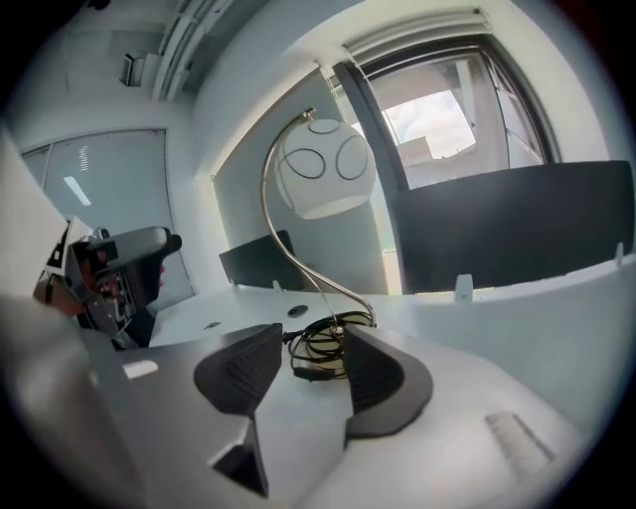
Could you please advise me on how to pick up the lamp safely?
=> Gently, by its metal stem, avoiding the shade.
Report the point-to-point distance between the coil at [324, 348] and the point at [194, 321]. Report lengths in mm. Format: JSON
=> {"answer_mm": 630}
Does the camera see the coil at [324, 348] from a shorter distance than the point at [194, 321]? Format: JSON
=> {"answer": true}
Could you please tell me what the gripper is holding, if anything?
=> The gripper's jaws are open and don't appear to be holding anything.
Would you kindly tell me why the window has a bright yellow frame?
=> The window frame is actually dark, not yellow.
